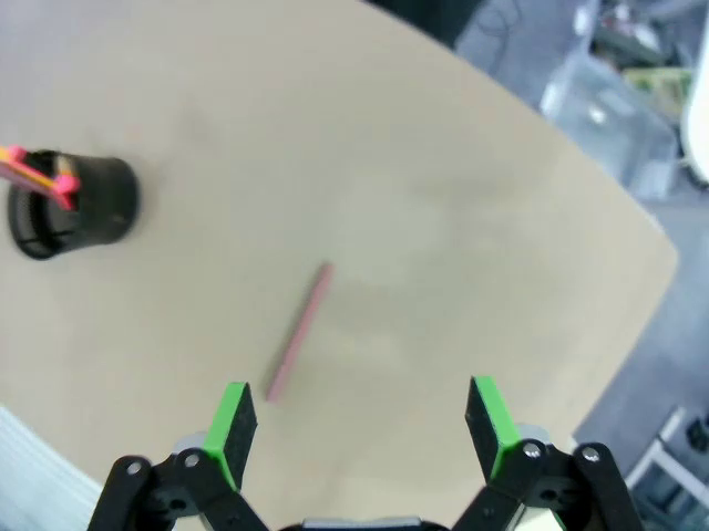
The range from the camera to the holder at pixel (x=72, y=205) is 23.4 cm.
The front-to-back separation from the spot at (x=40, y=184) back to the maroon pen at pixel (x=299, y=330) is 12.7 cm.
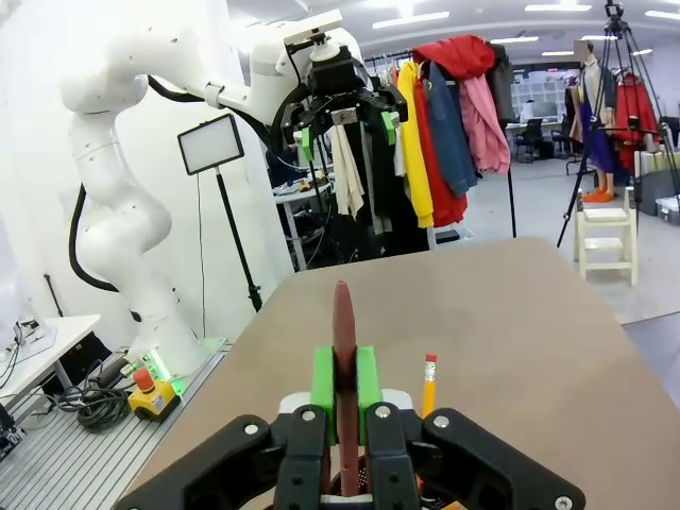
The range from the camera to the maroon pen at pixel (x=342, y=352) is 13.8 cm.
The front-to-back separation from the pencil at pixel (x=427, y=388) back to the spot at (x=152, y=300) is 54.6 cm.
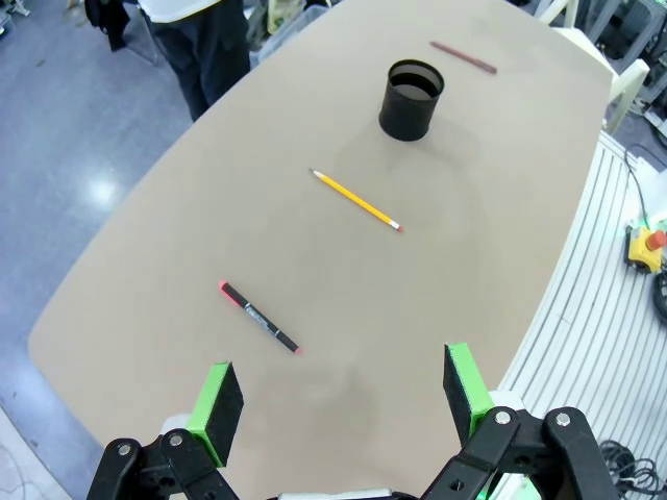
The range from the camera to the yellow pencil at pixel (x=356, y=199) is 53.0 cm.
